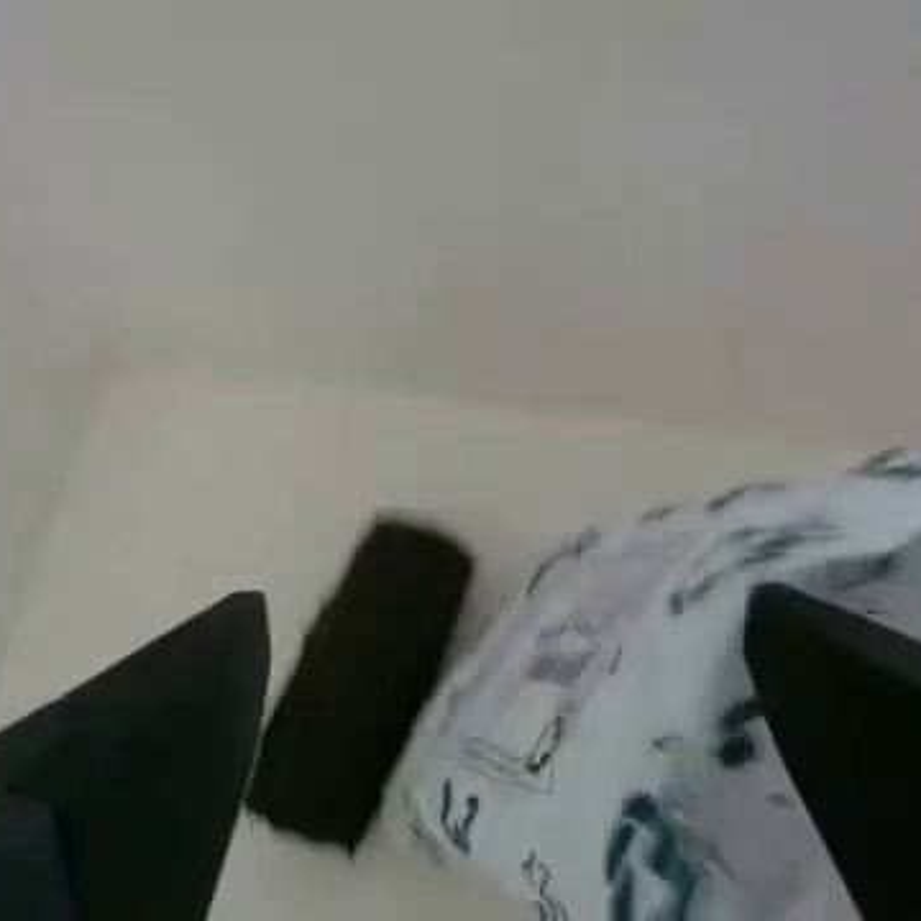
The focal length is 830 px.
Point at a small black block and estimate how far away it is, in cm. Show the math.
Location: (362, 679)
Edges: (292, 830), (429, 530)
Size in pixels = √((429 - 292)² + (830 - 530)²) = 330 px
True size ≈ 11.1 cm
Depth = focal length · true size / size in pixels = 830 · 11.1 / 330 = 27.9 cm
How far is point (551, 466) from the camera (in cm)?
32.4
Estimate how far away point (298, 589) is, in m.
0.323
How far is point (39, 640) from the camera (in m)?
0.338
